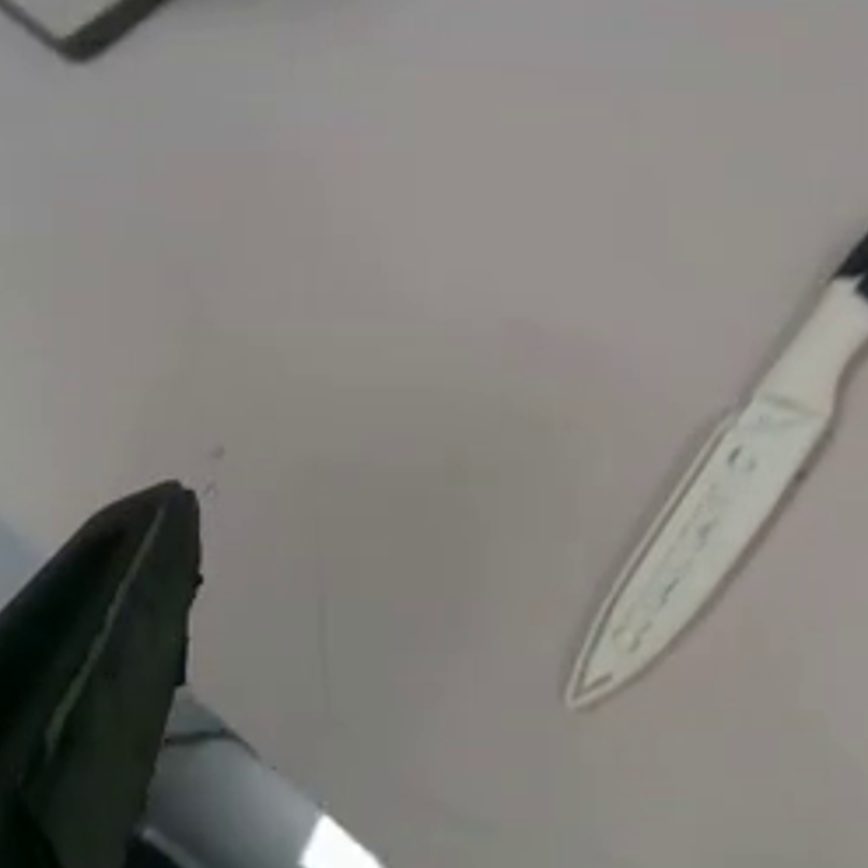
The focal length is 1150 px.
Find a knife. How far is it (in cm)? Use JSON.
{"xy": [754, 453], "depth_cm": 33.1}
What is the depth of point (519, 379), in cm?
35.3
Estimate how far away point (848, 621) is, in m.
0.32
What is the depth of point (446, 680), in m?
0.32
